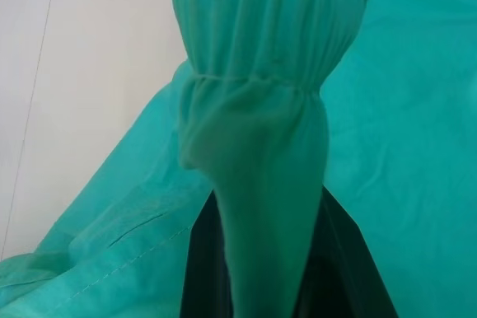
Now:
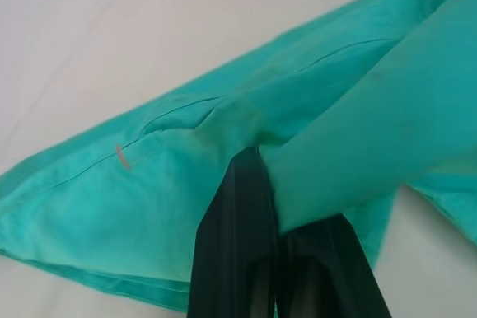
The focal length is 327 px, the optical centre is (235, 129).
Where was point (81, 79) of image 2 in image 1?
[47, 156]
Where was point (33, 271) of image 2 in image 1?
out of view
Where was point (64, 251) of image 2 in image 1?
out of view
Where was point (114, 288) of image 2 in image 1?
out of view
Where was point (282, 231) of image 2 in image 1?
on the gripper
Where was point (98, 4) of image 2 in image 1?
[36, 71]
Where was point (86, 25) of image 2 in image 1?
[34, 97]
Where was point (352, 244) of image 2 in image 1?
on the gripper
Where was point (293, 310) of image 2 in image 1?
on the gripper
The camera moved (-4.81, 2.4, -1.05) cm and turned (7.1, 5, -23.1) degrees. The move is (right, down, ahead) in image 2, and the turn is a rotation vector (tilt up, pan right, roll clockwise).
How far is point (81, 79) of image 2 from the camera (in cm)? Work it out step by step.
Same point in image 1: (47, 156)
Lens distortion: small
Corrected for the turn = (47, 156) rotated by (-7.1, -5, 23.1) degrees = (3, 112)
Disparity in x = 3 − 81 = -78 px
Pixels from centre = 3 − 235 = -232 px
Depth = (focal length × move right − pixels from centre × move ahead) ÷ disparity = (327 × (-4.81) − (-232) × (-1.05)) ÷ (-78) = (-1572.87 − 243.6) ÷ (-78) = -1816.47 ÷ (-78) = 23.3 cm
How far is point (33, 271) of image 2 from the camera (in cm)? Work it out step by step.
Same point in image 1: out of view, so can't triangulate
Estimated depth ≈ 15.6 cm
